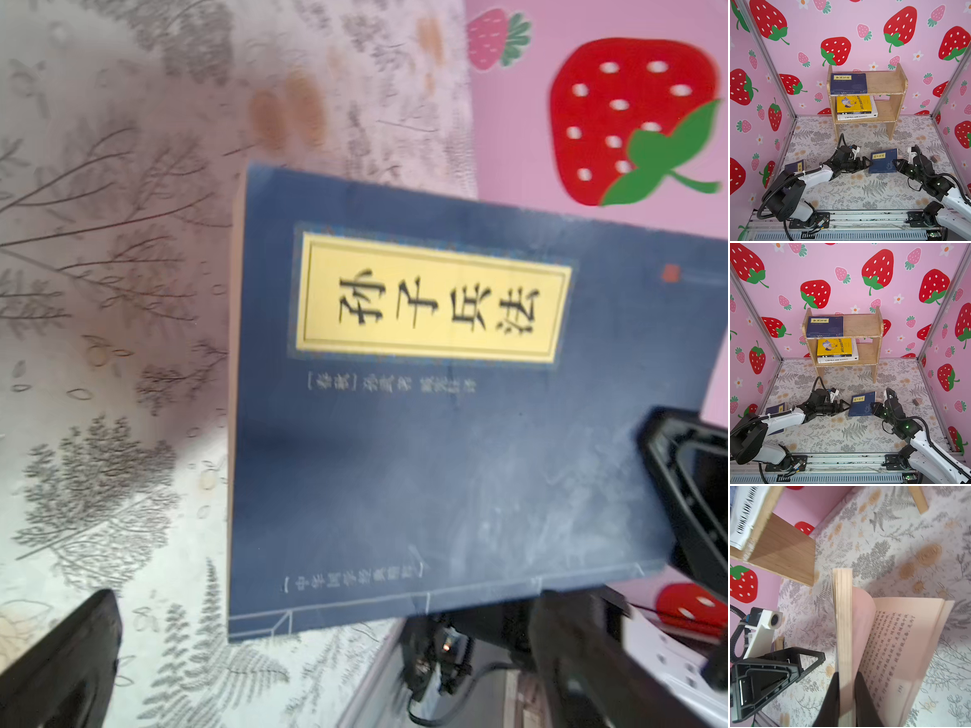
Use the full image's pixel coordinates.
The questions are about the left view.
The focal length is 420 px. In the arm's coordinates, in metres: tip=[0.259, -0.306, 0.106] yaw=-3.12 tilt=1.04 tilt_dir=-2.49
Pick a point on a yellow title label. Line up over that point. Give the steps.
Yellow title label: pixel (433, 299)
Where the gripper would land: (97, 536)
Error right in the image: about 0.041 m
Error up in the image: about 0.073 m
Image right, in the arm's axes = (cos(yaw), sin(yaw)) = (cos(-3.12), sin(-3.12)) = (-1.000, -0.022)
Image up, in the arm's axes = (-sin(yaw), cos(yaw)) = (0.022, -1.000)
Move = error right * image right + error up * image up = 0.041 * (-1.000, -0.022) + 0.073 * (0.022, -1.000) = (-0.039, -0.074) m
Goal = tip + move = (0.259, -0.306) + (-0.039, -0.074) = (0.220, -0.380) m
Distance to move = sqrt((-0.039)^2 + (-0.074)^2) = 0.084 m
Lined up to begin with (within 0.02 m)? 0.084 >= 0.02, so no
